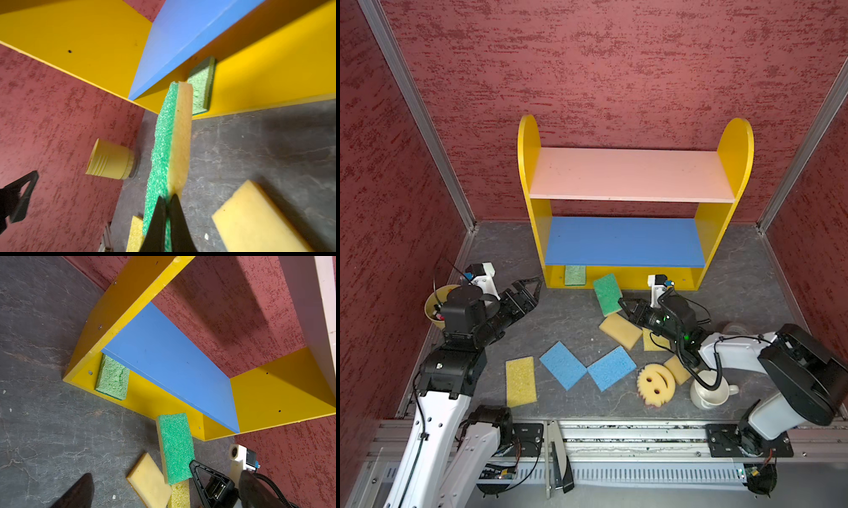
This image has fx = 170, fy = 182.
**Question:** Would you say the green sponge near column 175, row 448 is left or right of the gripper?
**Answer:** right

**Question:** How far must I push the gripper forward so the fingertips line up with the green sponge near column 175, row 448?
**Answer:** 0.177 meters

